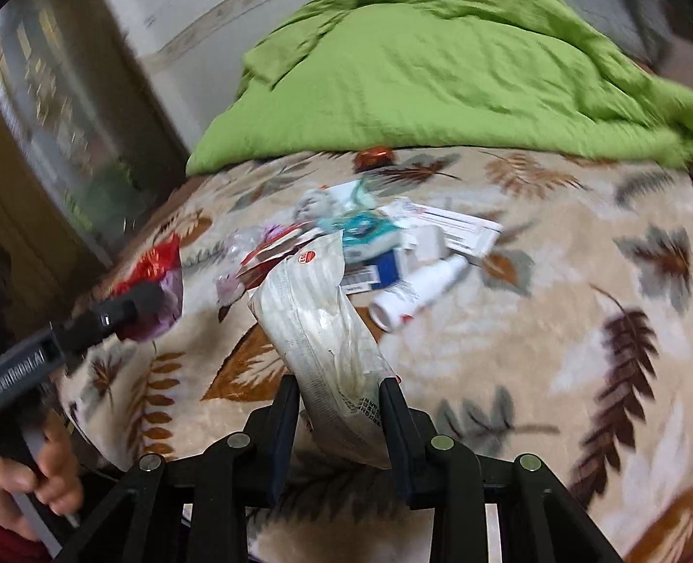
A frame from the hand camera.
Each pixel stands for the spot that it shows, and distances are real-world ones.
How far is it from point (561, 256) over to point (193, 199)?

Around 27.2 inches.

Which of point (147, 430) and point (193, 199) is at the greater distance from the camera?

Point (193, 199).

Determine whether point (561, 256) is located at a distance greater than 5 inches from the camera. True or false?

True.

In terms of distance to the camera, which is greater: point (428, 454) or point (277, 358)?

Point (277, 358).

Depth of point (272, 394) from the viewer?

Around 8.4 inches.

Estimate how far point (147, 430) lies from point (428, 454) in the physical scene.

Around 11.1 inches.

